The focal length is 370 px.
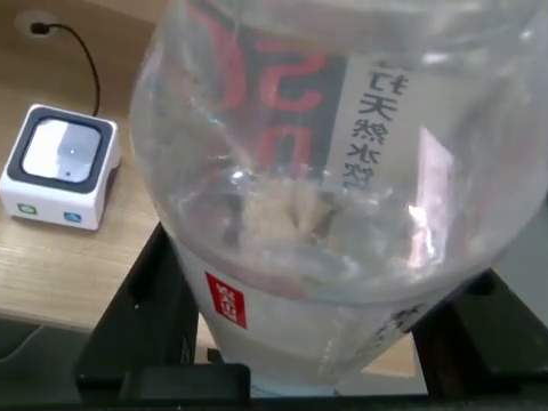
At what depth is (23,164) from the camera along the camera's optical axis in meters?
0.365

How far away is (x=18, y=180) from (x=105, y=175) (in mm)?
82

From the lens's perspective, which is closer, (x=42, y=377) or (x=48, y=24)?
(x=48, y=24)

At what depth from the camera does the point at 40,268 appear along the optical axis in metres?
0.391

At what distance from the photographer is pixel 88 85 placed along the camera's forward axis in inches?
20.11

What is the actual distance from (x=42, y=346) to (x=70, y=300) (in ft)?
2.297

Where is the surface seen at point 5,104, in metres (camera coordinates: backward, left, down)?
(-0.454, 0.341, -0.128)

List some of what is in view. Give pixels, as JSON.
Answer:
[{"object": "bottle", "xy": [354, 171]}]

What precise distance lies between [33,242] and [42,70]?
252 mm

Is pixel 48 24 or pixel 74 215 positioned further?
pixel 48 24

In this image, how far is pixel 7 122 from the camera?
445 millimetres

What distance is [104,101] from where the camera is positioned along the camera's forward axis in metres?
0.507

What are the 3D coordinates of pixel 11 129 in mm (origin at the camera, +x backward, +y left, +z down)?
(-444, 324, -94)

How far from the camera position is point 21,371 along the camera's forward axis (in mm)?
886

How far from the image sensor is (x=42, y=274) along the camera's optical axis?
39.0 centimetres

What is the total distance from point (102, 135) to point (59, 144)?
0.043 metres

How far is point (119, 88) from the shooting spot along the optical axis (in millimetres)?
528

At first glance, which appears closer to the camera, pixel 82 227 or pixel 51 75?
pixel 82 227
